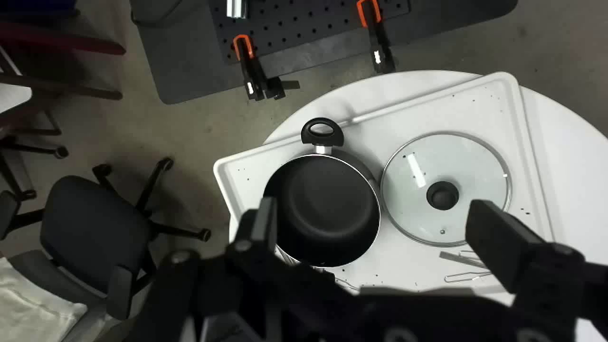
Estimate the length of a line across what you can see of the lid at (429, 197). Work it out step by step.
Physical span ≈ 25.3 cm
Endpoints: (396, 226), (490, 146)
Span in pixels = √((490 - 396)² + (226 - 146)²) = 123 px
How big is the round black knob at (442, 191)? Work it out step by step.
Physical span ≈ 5.5 cm
Endpoints: (442, 181), (442, 210)
Span in pixels = 210 - 181 = 29 px
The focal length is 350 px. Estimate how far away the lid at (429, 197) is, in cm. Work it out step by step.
Distance from the camera = focal length × physical span / span in pixels = 350 × 25.3 / 123 = 72.0 cm
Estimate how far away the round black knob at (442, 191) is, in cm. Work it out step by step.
Distance from the camera = focal length × physical span / span in pixels = 350 × 5.5 / 29 = 66.4 cm
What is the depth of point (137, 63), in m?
1.807
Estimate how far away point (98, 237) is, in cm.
152.9
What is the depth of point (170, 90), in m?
0.670
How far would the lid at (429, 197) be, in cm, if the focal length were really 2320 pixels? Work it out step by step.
Distance from the camera = focal length × physical span / span in pixels = 2320 × 25.3 / 123 = 477.2 cm
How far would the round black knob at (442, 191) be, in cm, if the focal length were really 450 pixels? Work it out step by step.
Distance from the camera = focal length × physical span / span in pixels = 450 × 5.5 / 29 = 85.3 cm
